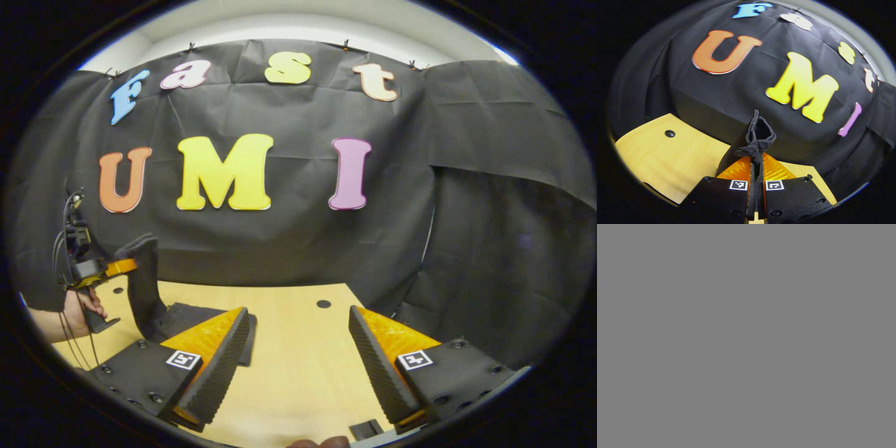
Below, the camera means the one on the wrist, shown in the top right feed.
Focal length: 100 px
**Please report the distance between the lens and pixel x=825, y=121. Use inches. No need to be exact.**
about 17 in

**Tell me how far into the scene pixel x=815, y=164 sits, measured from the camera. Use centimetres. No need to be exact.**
about 54 cm

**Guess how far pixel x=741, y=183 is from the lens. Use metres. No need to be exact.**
about 0.06 m

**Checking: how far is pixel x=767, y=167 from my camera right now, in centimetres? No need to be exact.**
about 9 cm

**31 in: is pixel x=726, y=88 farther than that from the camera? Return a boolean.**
false

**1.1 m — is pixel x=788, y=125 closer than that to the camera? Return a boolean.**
true

